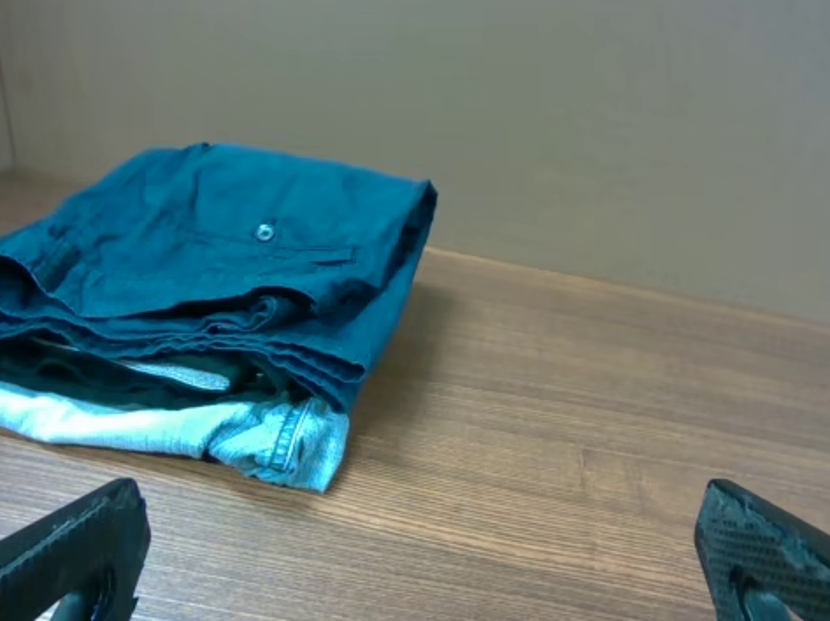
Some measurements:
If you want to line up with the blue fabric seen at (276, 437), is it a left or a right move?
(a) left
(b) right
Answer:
a
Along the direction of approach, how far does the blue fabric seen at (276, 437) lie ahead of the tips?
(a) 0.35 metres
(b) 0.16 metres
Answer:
b
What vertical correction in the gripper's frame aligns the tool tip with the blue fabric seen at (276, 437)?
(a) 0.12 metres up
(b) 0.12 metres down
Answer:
b
